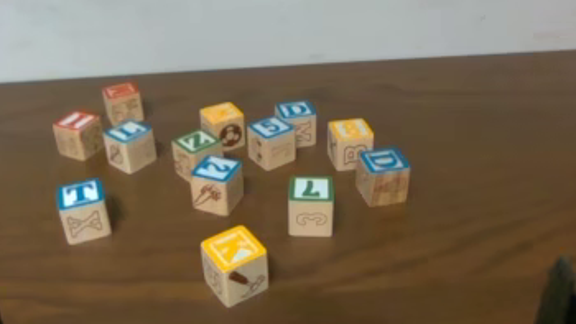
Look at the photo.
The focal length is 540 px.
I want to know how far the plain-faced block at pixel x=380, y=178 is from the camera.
378 mm.

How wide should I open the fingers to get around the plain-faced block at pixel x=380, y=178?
37 mm.

